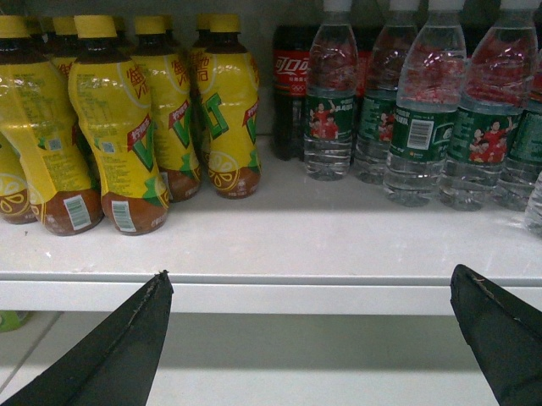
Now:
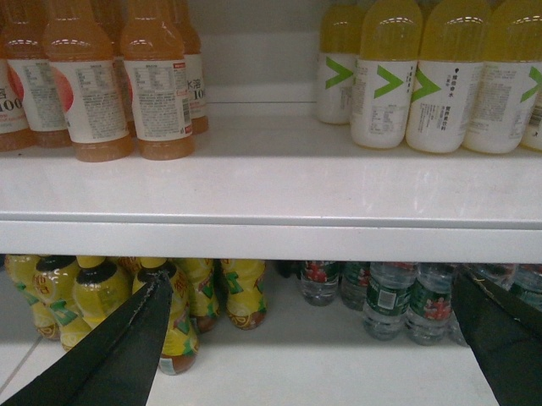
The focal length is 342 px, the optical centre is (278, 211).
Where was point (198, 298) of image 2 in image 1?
[169, 140]
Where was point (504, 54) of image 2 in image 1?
out of view
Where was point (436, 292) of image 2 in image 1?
[489, 113]
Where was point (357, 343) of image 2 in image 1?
[379, 210]
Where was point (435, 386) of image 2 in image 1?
[489, 244]
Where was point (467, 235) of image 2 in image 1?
out of view
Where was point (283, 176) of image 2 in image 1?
out of view
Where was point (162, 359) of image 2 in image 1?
[115, 203]
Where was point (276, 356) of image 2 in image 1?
[273, 220]
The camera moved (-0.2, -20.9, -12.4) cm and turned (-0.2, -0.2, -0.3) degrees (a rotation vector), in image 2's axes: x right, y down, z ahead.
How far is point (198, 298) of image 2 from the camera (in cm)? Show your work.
Match in image 1: (169, 140)
Lens distortion: small
With the camera's turn undone = (169, 140) rotated by (0.2, 0.2, 0.3) degrees = (171, 138)
Parallax in y = 138 - 298 = -160 px
Pixels from centre = 138 - 211 = -73 px
Depth = (focal length * move down - pixels from centre * move ahead) / parallax = (342 * (-20.9) - (-73) * (-12.4)) / (-160) = (-7147.8 - 905.2) / (-160) = -8053 / (-160) = 50.3 cm
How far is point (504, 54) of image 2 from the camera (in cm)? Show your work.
Match in image 1: out of view, so can't triangulate
Estimated depth ≈ 34.6 cm
